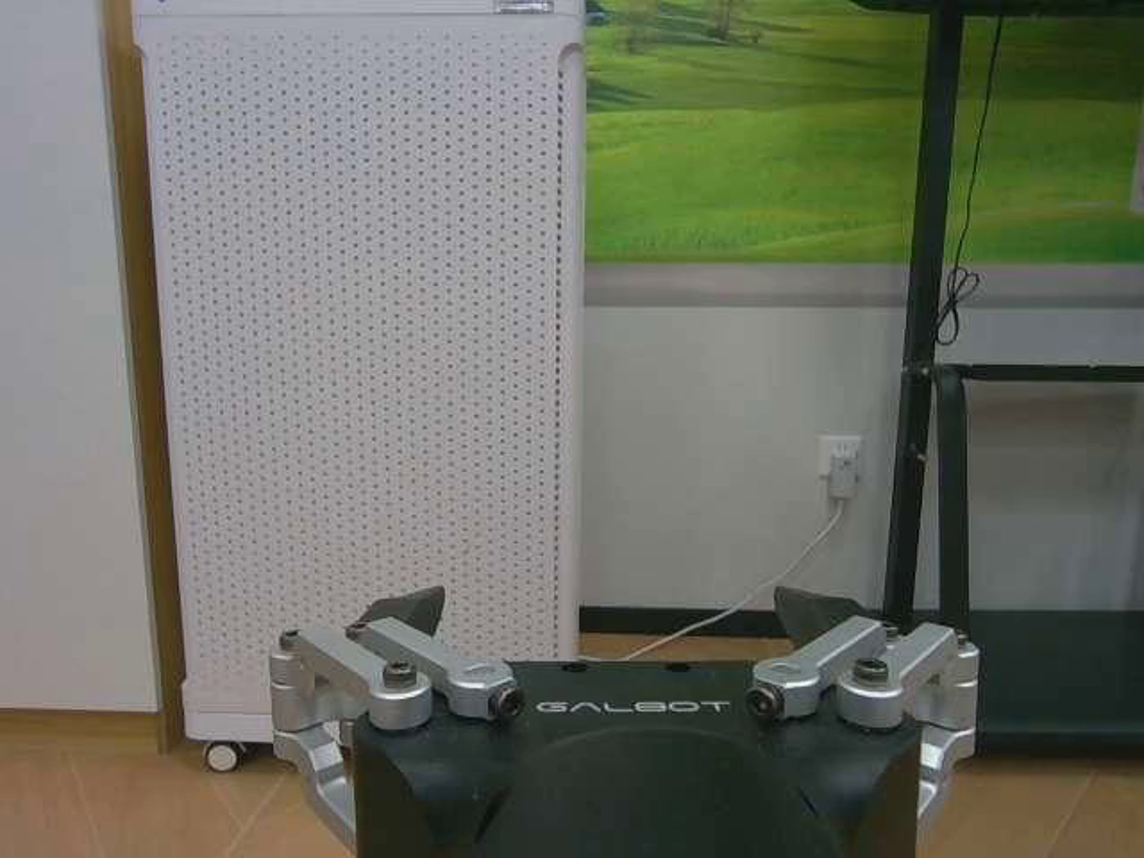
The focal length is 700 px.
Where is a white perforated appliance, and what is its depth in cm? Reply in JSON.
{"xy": [367, 161], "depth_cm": 86.5}
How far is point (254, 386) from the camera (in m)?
0.916
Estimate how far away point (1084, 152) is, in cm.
130.6
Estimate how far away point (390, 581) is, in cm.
94.9
